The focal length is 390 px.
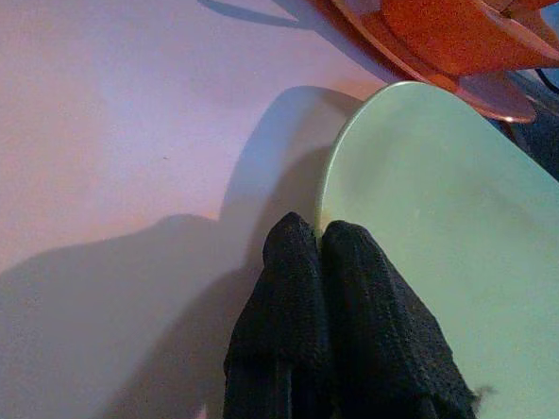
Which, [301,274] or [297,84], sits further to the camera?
[297,84]

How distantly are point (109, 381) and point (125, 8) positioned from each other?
0.411ft

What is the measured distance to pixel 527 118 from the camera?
271 millimetres

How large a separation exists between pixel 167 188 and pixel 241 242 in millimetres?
26

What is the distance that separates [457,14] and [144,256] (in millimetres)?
217

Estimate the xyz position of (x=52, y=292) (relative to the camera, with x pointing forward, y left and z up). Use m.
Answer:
(0.083, 0.049, -0.018)

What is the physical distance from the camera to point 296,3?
0.209m

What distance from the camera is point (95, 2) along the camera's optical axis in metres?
0.134

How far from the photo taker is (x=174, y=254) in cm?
9.9

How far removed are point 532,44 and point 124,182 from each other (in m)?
0.231

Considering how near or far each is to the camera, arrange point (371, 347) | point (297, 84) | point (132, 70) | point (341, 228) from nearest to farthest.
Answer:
1. point (371, 347)
2. point (341, 228)
3. point (132, 70)
4. point (297, 84)

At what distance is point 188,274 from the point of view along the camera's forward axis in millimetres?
98

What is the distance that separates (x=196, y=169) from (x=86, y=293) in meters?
0.047

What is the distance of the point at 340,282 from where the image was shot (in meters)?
0.072

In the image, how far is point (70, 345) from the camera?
80 millimetres

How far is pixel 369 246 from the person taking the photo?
0.078m

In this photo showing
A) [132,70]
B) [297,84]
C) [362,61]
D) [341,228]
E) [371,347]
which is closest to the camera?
[371,347]

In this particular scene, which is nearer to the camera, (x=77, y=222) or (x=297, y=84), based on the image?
(x=77, y=222)

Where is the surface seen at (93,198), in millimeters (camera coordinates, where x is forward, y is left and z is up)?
(97, 47, 3)

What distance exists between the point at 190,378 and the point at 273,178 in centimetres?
6.6

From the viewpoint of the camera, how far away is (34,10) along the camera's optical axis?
11.9 centimetres

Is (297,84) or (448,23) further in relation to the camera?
(448,23)

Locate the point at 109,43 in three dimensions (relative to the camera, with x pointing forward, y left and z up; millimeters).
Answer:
(127, 56, 55)
